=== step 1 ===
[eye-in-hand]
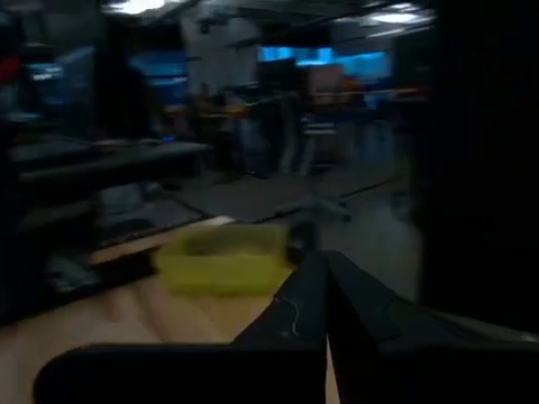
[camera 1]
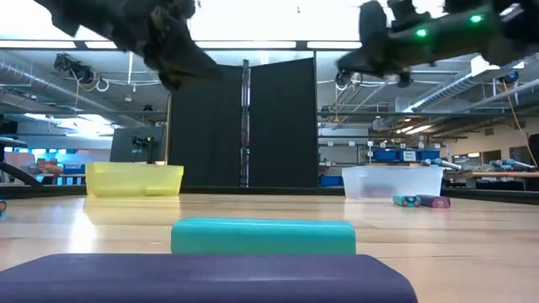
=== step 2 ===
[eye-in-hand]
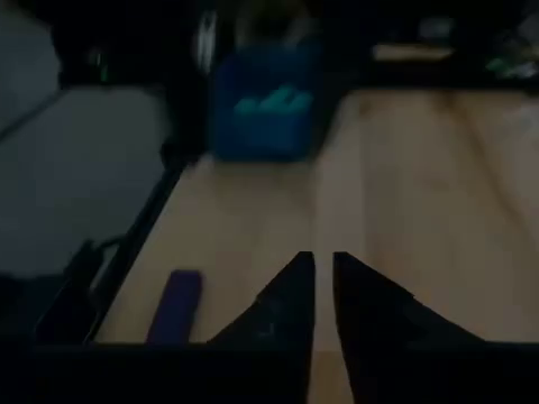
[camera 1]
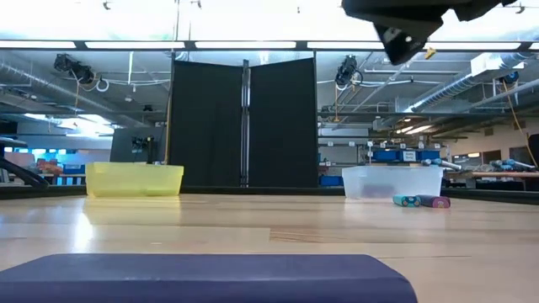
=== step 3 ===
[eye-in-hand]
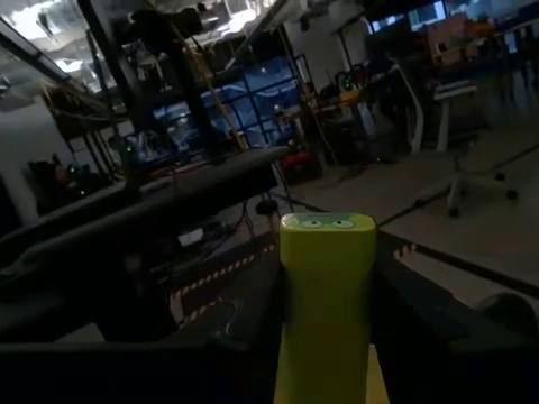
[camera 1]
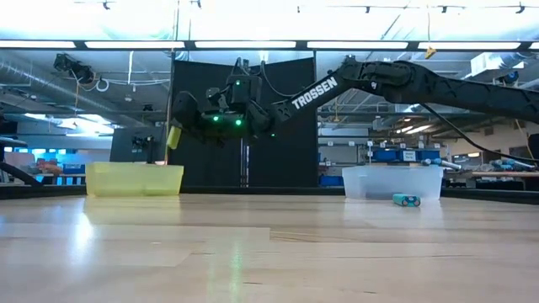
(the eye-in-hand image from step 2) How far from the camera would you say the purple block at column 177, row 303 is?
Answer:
0.27 metres
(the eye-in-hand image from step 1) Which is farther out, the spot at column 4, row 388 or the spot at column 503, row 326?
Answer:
the spot at column 503, row 326
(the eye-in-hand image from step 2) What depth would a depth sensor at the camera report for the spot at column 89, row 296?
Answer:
0.27 metres
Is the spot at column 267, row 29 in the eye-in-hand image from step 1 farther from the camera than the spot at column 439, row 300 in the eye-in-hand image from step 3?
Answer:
yes
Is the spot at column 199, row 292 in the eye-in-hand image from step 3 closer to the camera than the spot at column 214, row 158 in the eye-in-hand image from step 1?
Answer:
yes
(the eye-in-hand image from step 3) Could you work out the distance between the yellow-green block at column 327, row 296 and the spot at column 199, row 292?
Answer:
2.74 metres
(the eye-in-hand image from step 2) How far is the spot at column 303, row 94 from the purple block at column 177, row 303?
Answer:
0.33 metres
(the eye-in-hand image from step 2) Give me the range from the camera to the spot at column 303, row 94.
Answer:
0.49 metres
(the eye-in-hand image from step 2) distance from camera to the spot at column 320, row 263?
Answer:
0.30 metres
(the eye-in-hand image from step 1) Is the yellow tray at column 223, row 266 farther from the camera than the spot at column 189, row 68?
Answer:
no
